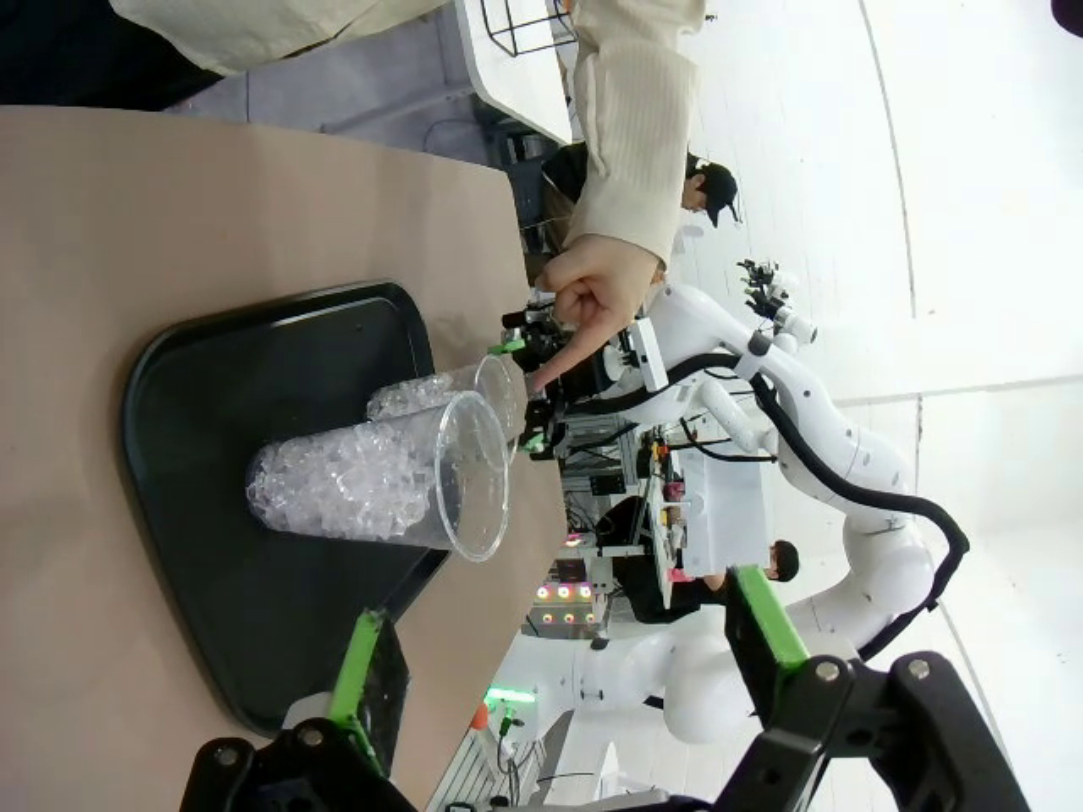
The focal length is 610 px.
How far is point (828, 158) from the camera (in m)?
3.377
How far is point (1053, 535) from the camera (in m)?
3.574
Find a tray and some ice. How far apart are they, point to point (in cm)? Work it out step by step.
Tray: at (224, 384), depth ~ 33.4 cm
Ice: at (359, 481), depth ~ 30.9 cm
Gap in the image plane ~ 11.3 cm
Depth gap = 33.4 - 30.9 = 2.5 cm
Distance = sqrt(gap in the image plane**2 + depth gap**2) = sqrt(11.3**2 + 2.5**2) = 11.6 cm
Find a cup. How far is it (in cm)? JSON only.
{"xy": [418, 477], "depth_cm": 29.5}
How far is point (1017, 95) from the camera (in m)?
2.786
